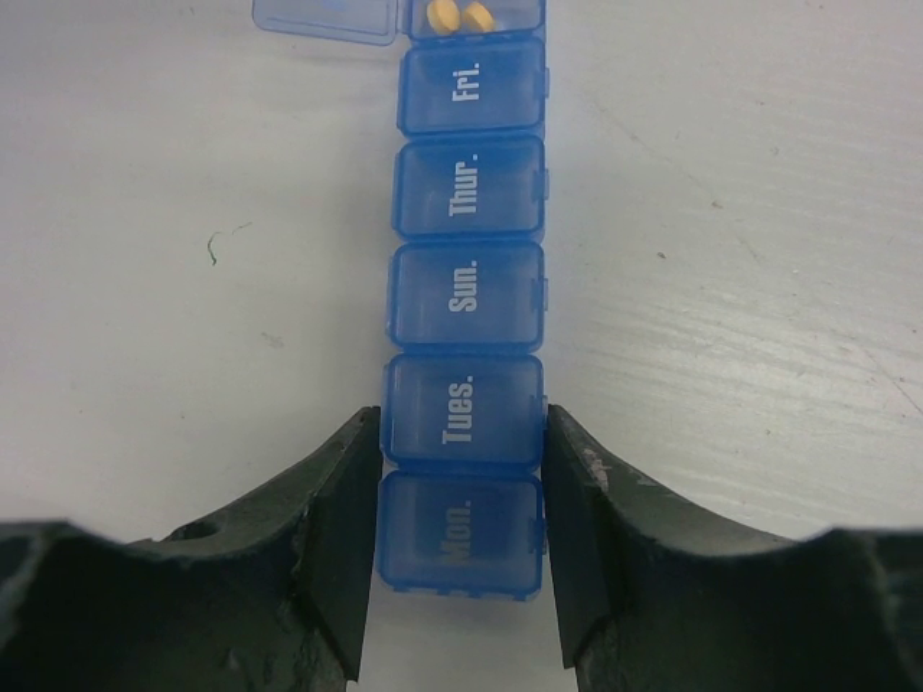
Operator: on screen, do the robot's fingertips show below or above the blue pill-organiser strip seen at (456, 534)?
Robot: Above.
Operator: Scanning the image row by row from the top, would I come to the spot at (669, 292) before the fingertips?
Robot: Yes.
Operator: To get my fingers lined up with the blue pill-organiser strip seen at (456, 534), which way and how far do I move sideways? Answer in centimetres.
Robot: 0.1 centimetres to the left.
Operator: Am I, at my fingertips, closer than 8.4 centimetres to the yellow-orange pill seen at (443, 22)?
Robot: No.
